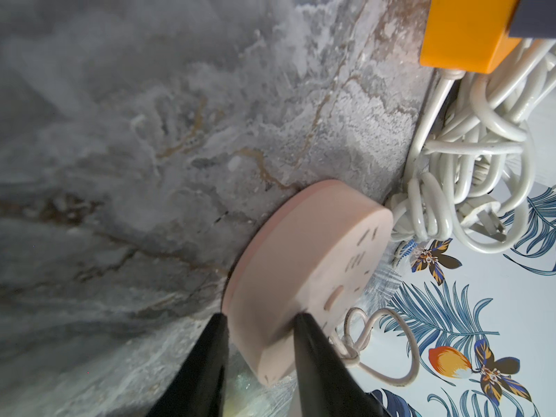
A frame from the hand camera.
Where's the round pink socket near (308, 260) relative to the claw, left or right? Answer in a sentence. Horizontally, the round pink socket near (308, 260) is offset from the gripper to the right.
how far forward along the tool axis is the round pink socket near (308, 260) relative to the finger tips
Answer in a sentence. The fingertips would draw even with the round pink socket near (308, 260) after a forward move of 6 mm.
